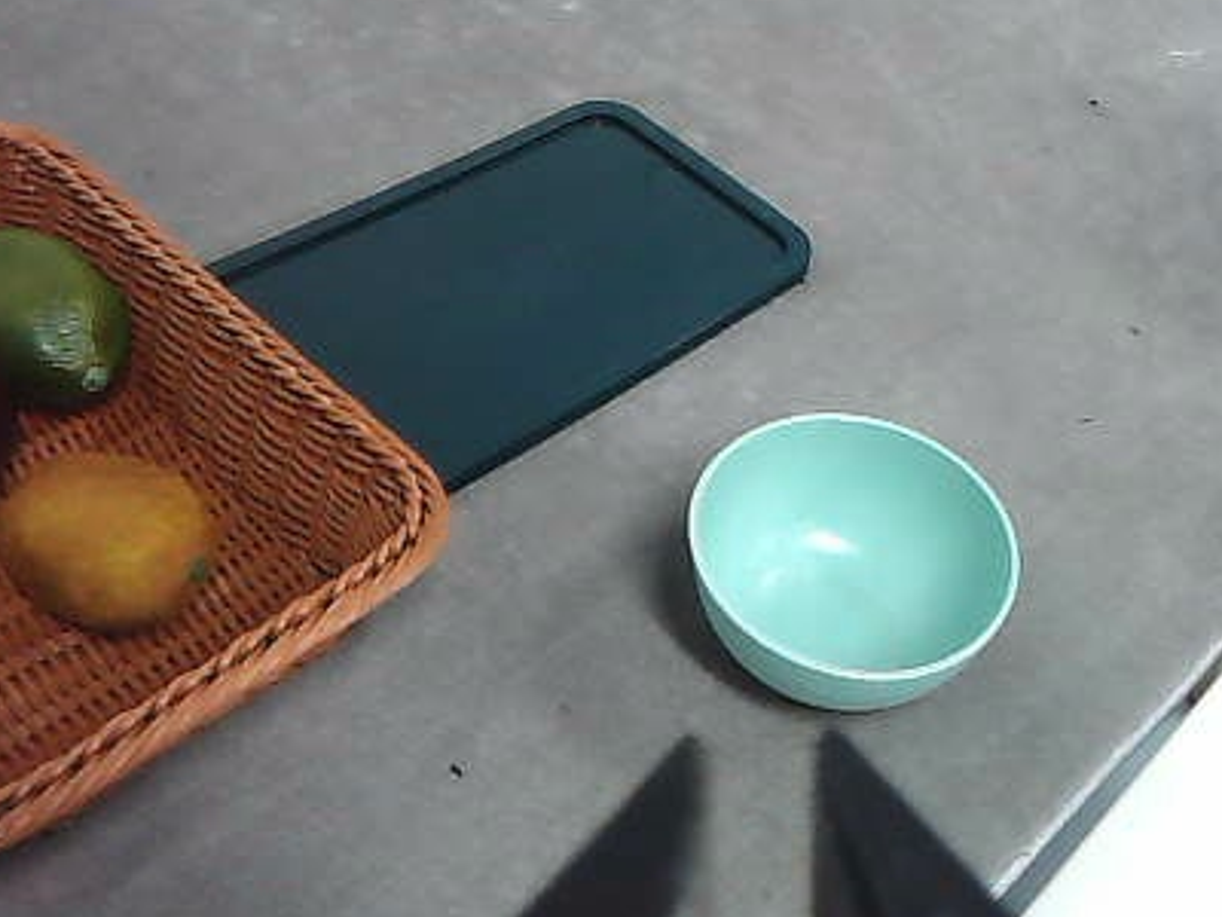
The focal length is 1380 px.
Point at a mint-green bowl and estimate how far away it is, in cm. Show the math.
Position in the image: (850, 554)
Edge pixels: (806, 413), (903, 703)
Span in the image = √((903 − 806)² + (703 − 413)²) = 306 px
Physical span ≈ 11.7 cm
Distance from the camera = focal length × physical span / span in the image = 1380 × 11.7 / 306 = 52.8 cm
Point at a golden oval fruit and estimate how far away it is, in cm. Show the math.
Position in the image: (102, 542)
Edge pixels: (37, 468), (175, 606)
Span in the image = √((175 − 37)² + (606 − 468)²) = 195 px
Physical span ≈ 6.6 cm
Distance from the camera = focal length × physical span / span in the image = 1380 × 6.6 / 195 = 46.7 cm
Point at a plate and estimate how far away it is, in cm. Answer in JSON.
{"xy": [511, 279], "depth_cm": 63.3}
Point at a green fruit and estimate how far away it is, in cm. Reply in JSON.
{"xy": [38, 313], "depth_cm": 50.0}
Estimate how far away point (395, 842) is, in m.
0.45
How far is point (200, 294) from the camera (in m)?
0.52
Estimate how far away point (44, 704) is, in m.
0.45
